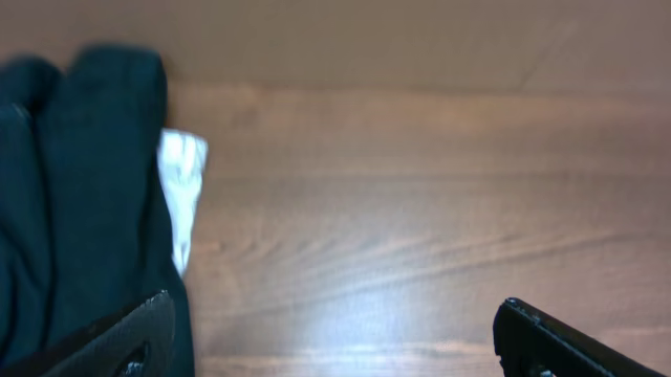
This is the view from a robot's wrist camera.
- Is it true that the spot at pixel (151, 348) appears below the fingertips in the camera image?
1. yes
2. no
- 1.
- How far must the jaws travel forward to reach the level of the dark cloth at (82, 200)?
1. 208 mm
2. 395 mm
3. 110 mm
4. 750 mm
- 1.
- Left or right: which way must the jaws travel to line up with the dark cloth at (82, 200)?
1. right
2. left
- 2.
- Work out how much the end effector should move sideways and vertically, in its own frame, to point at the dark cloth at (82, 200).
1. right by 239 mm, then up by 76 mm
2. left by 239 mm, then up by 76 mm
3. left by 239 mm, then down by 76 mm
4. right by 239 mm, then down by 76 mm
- 3.
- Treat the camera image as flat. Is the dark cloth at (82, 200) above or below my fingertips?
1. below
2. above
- 2.
